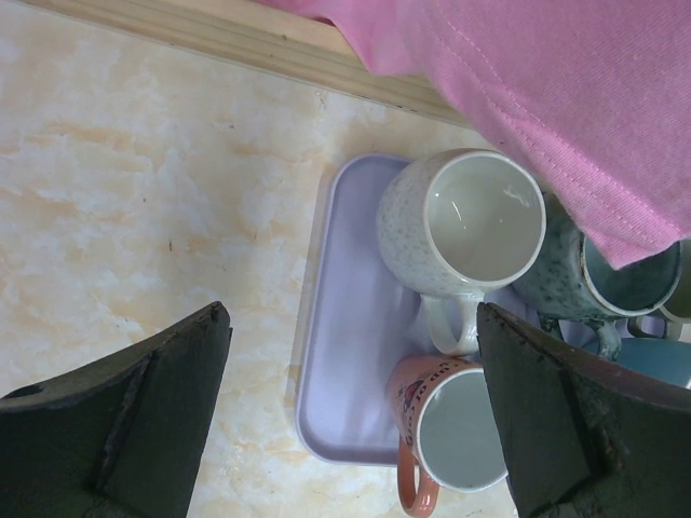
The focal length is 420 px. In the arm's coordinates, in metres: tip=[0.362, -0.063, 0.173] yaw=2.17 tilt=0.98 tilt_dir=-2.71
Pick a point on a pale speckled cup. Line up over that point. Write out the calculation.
Pale speckled cup: pixel (461, 215)
Spot straight below the gripper: (305, 305)
Offset right in the image ≈ 0.109 m
Offset up in the image ≈ 0.065 m
Image right, in the arm's axes = (cos(yaw), sin(yaw)) = (cos(2.17), sin(2.17)) = (-0.564, 0.826)
Image up, in the arm's axes = (-sin(yaw), cos(yaw)) = (-0.826, -0.564)
Move = offset right · image right + offset up · image up = 0.109 · (-0.564, 0.826) + 0.065 · (-0.826, -0.564) = (-0.115, 0.053) m
New position = tip + move = (0.362, -0.063) + (-0.115, 0.053) = (0.247, -0.010) m
Distance to move = √((-0.115)² + 0.053²) = 0.127 m
Lined up to begin with (within 0.02 m)? 0.127 ≥ 0.02, so no
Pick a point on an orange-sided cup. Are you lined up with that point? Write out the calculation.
Orange-sided cup: pixel (464, 452)
Spot straight below the gripper: (305, 305)
Offset right in the image ≈ 0.089 m
Offset up in the image ≈ -0.089 m
Image right, in the arm's axes = (cos(yaw), sin(yaw)) = (cos(2.17), sin(2.17)) = (-0.564, 0.826)
Image up, in the arm's axes = (-sin(yaw), cos(yaw)) = (-0.826, -0.564)
Move = offset right · image right + offset up · image up = 0.089 · (-0.564, 0.826) + (-0.089) · (-0.826, -0.564) = (0.023, 0.124) m
New position = tip + move = (0.362, -0.063) + (0.023, 0.124) = (0.385, 0.061) m
Distance to move = √(0.023² + 0.124²) = 0.126 m
Lined up (within 0.02 m)? 0.126 ≥ 0.02, so no
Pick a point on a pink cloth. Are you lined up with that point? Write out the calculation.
Pink cloth: pixel (577, 86)
Spot straight below the gripper: (305, 305)
Offset right in the image ≈ 0.044 m
Offset up in the image ≈ 0.059 m
Image right, in the arm's axes = (cos(yaw), sin(yaw)) = (cos(2.17), sin(2.17)) = (-0.564, 0.826)
Image up, in the arm's axes = (-sin(yaw), cos(yaw)) = (-0.826, -0.564)
Move = offset right · image right + offset up · image up = 0.044 · (-0.564, 0.826) + 0.059 · (-0.826, -0.564) = (-0.074, 0.003) m
New position = tip + move = (0.362, -0.063) + (-0.074, 0.003) = (0.288, -0.060) m
Distance to move = √((-0.074)² + 0.003²) = 0.074 m
Lined up (within 0.02 m)? 0.074 ≥ 0.02, so no
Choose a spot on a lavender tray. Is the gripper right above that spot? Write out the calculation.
Lavender tray: pixel (365, 318)
Spot straight below the gripper: (305, 305)
Offset right in the image ≈ 0.043 m
Offset up in the image ≈ -0.010 m
Image right, in the arm's axes = (cos(yaw), sin(yaw)) = (cos(2.17), sin(2.17)) = (-0.564, 0.826)
Image up, in the arm's axes = (-sin(yaw), cos(yaw)) = (-0.826, -0.564)
Move = offset right · image right + offset up · image up = 0.043 · (-0.564, 0.826) + (-0.010) · (-0.826, -0.564) = (-0.016, 0.041) m
New position = tip + move = (0.362, -0.063) + (-0.016, 0.041) = (0.346, -0.022) m
Distance to move = √((-0.016)² + 0.041²) = 0.044 m
Lined up (within 0.02 m)? 0.044 ≥ 0.02, so no
